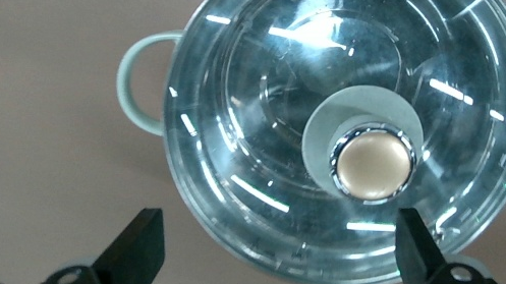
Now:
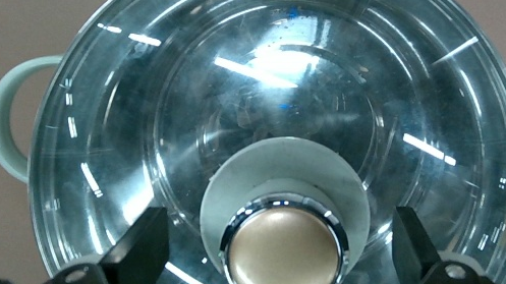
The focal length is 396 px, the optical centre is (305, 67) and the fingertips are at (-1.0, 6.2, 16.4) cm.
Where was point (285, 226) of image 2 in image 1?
[372, 145]
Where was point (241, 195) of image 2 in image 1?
[333, 129]
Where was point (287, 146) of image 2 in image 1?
[364, 91]
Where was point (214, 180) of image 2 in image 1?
[312, 119]
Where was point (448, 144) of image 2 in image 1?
[466, 86]
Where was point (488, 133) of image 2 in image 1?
[502, 76]
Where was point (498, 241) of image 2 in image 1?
[505, 166]
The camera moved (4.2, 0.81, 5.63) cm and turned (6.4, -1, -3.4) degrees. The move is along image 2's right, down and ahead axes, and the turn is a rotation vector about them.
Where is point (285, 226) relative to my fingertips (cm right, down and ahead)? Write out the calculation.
In image 1: (372, 145)
Lens distortion: small
Corrected for the turn = (372, 145) rotated by (-6.4, 1, 3.4) degrees = (375, 197)
Disparity in x = 375 - 285 = 90 px
Pixels from centre = 375 - 305 = 70 px
Depth = (focal length * move right - pixels from centre * move ahead) / disparity = (396 * 4.2 - 70 * 5.63) / 90 = (1663.2 - 394.1) / 90 = 1269.1 / 90 = 14.1 cm
Right of the camera = (x - centre x) * depth / focal length = (285 - 305) * 14.1 / 396 = -0.7 cm
Down from the camera = (y - centre y) * depth / focal length = (226 - 67) * 14.1 / 396 = 5.7 cm
From the fingertips = (right, down, depth) - fingertips = (-0.7, 5.7, 14.1) - (-1.0, 6.2, 16.4) = (0.3, -0.5, -2.3) cm
Is that point where the fingertips would close? yes
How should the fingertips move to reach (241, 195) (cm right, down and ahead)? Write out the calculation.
In image 1: (333, 129)
Lens distortion: small
Corrected for the turn = (333, 129) rotated by (-6.4, 1, 3.4) degrees = (336, 177)
Disparity in x = 336 - 241 = 95 px
Pixels from centre = 336 - 305 = 31 px
Depth = (focal length * move right - pixels from centre * move ahead) / disparity = (396 * 4.2 - 31 * 5.63) / 95 = (1663.2 - 174.53) / 95 = 1488.67 / 95 = 15.7 cm
Right of the camera = (x - centre x) * depth / focal length = (241 - 305) * 15.7 / 396 = -2.5 cm
Down from the camera = (y - centre y) * depth / focal length = (195 - 67) * 15.7 / 396 = 5.1 cm
From the fingertips = (right, down, depth) - fingertips = (-2.5, 5.1, 15.7) - (-1.0, 6.2, 16.4) = (-1.5, -1.1, -0.7) cm
Is that point where the fingertips would close? maybe
